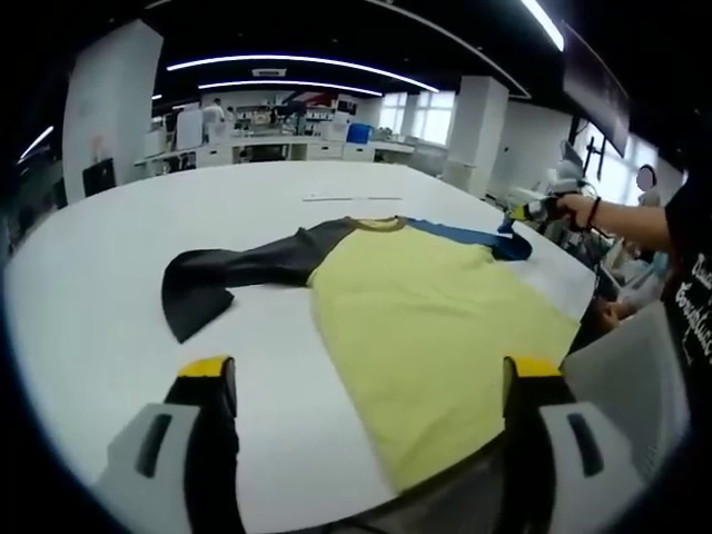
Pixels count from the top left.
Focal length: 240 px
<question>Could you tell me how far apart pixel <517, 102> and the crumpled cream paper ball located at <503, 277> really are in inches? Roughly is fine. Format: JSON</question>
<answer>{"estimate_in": null}</answer>
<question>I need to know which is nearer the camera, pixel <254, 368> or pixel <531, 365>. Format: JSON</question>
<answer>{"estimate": "pixel <531, 365>"}</answer>
